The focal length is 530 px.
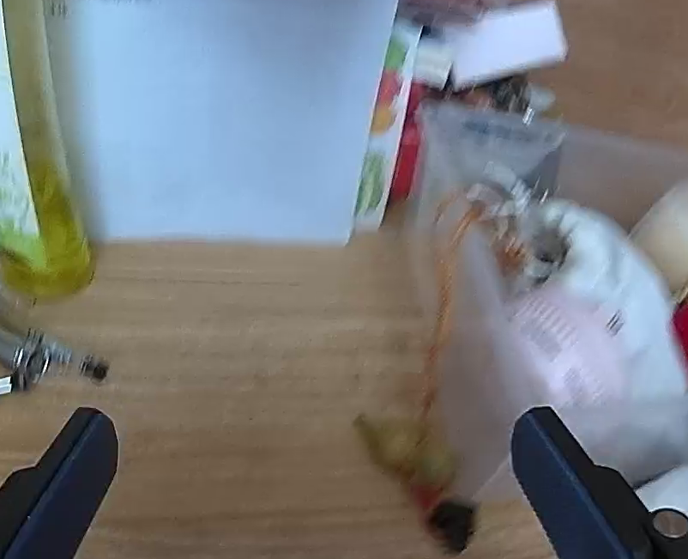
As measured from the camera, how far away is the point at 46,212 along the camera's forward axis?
0.19 meters

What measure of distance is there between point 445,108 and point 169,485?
19.8 cm

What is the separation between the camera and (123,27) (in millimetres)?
178

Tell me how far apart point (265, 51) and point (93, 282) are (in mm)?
128

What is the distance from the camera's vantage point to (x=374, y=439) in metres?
0.19

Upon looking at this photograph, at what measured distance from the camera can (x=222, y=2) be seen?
0.18m

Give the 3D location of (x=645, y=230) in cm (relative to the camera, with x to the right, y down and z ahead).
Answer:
(16.2, -2.5, 24.9)

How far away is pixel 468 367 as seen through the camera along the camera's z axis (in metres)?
0.17

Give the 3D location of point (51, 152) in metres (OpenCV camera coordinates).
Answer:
(-0.115, -0.050, 0.180)

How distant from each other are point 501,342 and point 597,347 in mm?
40

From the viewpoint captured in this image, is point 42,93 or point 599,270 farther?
point 599,270

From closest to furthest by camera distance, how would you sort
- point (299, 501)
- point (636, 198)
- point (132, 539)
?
point (132, 539) → point (299, 501) → point (636, 198)

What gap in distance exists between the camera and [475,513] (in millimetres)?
174

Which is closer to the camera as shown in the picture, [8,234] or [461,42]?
[8,234]

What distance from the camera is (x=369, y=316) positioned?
9.33 inches

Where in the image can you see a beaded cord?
(435, 349)

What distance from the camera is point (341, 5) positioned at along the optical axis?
7.20 inches

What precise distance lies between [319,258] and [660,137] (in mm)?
348
